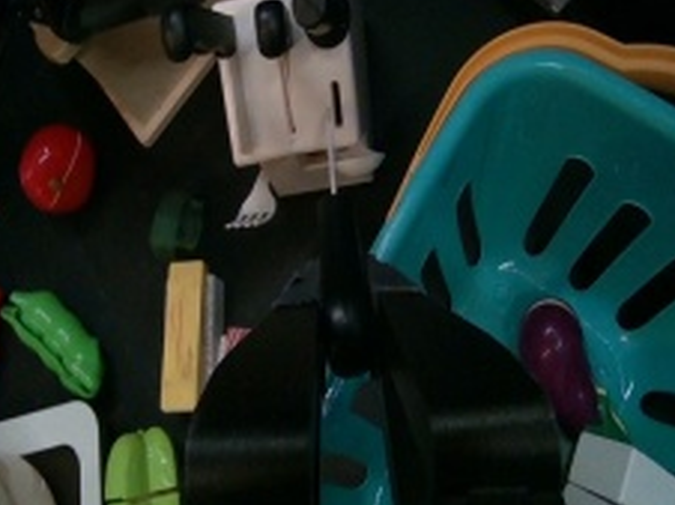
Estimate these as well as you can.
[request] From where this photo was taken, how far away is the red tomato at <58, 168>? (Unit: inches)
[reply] Approximately 13.7 inches.
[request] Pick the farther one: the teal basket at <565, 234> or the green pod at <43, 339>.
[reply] The green pod.
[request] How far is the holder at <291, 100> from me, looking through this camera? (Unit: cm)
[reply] Approximately 23.9 centimetres.
